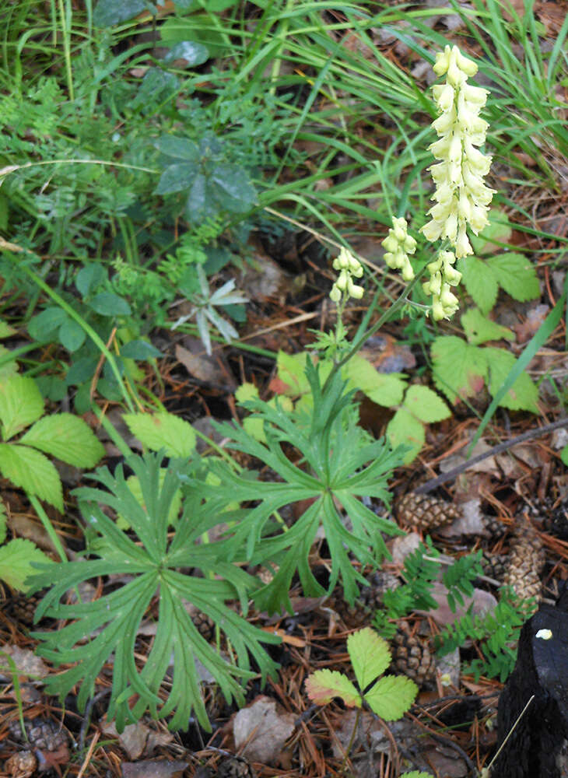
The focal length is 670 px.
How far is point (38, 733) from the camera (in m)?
2.021
